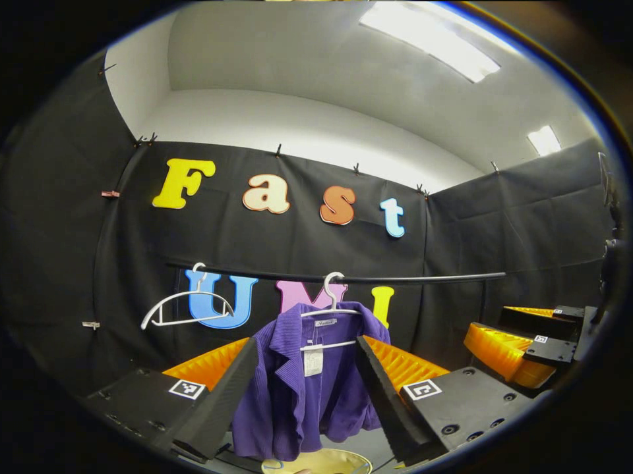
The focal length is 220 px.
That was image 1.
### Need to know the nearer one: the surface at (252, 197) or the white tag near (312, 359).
The white tag near (312, 359) is closest.

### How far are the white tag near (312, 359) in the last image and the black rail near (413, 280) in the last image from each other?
About 30.4 centimeters apart.

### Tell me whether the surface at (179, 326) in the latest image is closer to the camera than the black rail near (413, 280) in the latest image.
no

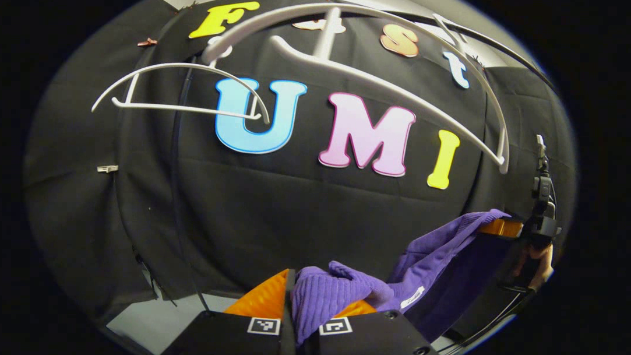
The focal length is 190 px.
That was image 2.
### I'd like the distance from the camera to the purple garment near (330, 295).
About 7.8 centimeters from the camera.

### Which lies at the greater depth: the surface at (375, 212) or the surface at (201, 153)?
The surface at (375, 212), I'd say.

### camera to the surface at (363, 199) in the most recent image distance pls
Close to 67.2 centimeters.

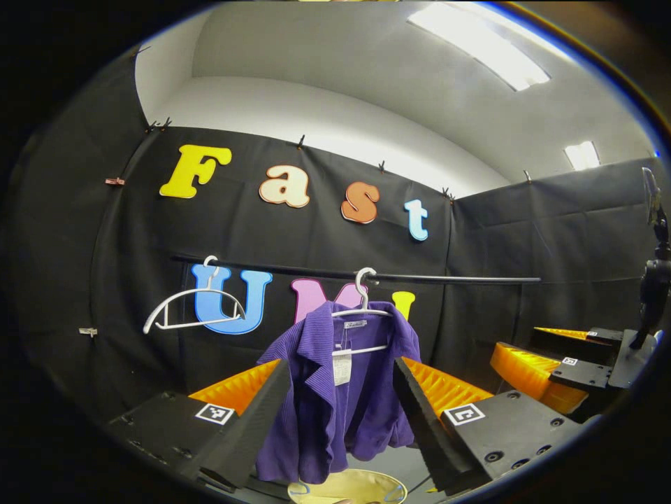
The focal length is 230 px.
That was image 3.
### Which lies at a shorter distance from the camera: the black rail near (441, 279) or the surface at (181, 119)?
It's the black rail near (441, 279).

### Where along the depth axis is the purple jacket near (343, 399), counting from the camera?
About 39.0 centimeters.

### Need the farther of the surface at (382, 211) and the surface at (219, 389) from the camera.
That would be the surface at (382, 211).

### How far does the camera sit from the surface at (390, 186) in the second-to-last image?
It's about 67.4 centimeters away.

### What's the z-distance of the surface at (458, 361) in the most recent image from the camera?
About 96.4 centimeters.

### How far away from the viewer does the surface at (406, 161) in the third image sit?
It's 161.3 centimeters away.

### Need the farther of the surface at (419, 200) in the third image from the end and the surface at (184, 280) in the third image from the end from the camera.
I'd go with the surface at (419, 200) in the third image from the end.

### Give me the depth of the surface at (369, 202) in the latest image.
I'd estimate 111.5 centimeters.

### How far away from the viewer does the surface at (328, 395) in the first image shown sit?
Estimated at 40.1 centimeters.

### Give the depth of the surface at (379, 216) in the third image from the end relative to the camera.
It's about 119.5 centimeters away.

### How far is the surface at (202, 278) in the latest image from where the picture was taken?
About 75.6 centimeters from the camera.

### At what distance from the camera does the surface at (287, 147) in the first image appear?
About 115.2 centimeters.

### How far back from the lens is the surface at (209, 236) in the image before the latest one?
It's roughly 63.2 centimeters from the lens.

